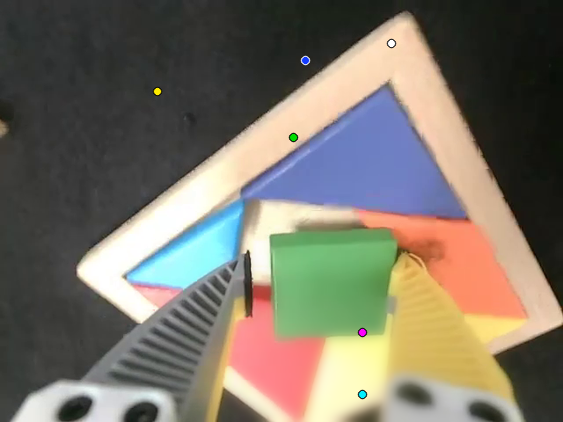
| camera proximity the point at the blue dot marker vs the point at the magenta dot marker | point at the blue dot marker |
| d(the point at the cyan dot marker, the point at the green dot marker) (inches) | 4.6 |
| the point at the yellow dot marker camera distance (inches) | 4.3 |
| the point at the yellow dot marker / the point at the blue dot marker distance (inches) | 1.6 |
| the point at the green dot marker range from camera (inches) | 4.2 |
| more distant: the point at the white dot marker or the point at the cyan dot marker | point at the cyan dot marker |
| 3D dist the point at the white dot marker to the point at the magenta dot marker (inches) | 3.5 |
